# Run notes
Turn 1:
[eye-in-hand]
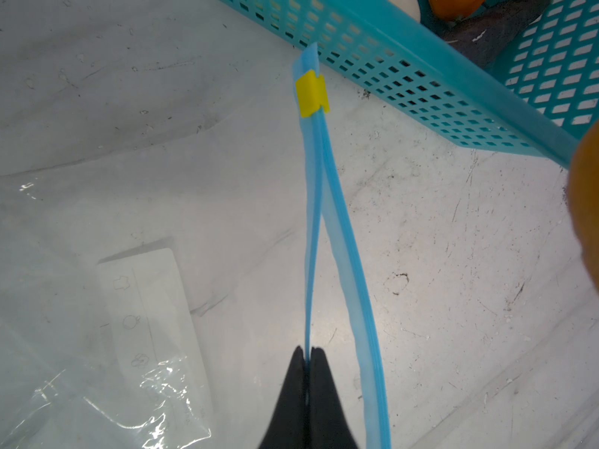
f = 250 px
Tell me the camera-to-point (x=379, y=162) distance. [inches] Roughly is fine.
8 inches.
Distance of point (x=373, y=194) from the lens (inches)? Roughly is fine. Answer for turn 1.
8 inches.
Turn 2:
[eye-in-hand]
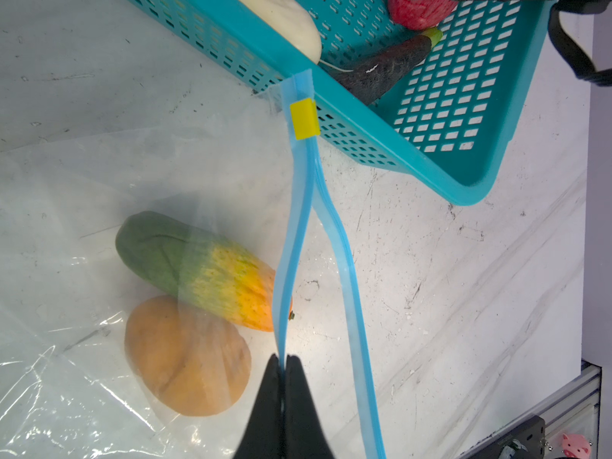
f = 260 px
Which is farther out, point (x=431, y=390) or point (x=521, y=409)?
Point (x=521, y=409).
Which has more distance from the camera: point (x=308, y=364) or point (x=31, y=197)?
Point (x=308, y=364).
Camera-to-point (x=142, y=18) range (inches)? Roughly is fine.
7 inches.
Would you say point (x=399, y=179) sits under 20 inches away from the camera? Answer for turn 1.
Yes.
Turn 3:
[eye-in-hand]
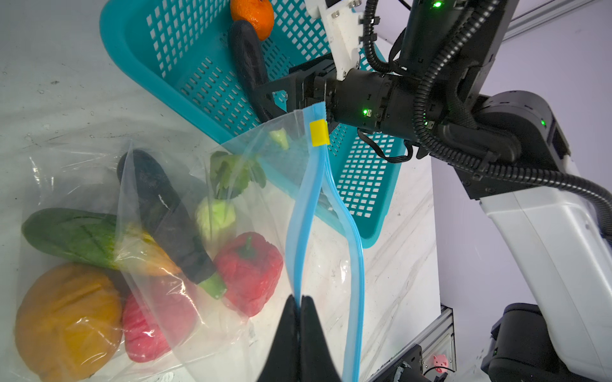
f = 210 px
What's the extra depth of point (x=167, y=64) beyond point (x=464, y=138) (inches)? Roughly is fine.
3 inches.
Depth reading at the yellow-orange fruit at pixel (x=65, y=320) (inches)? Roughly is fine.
6 inches.
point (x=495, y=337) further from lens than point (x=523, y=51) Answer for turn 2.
Yes.
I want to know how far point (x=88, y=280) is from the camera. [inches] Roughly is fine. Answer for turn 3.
7 inches.
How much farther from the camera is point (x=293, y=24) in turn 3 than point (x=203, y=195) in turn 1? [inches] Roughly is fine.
6 inches.
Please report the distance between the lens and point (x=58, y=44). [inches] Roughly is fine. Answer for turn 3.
8 inches.
